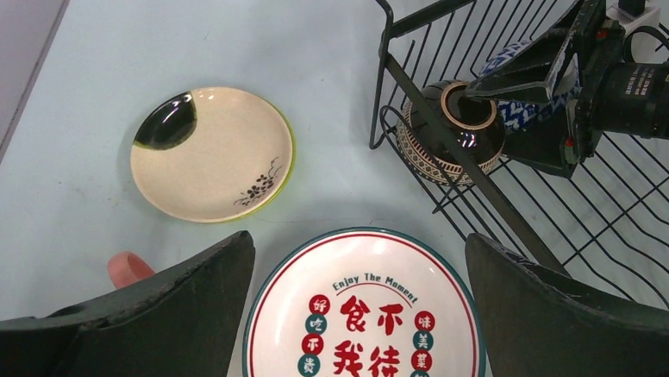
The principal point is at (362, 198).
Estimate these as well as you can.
(1) vector from the fingertips to the pink mug, camera axes (x right, y up, z backward), in cm?
Solution: -16.0, -3.1, -10.6
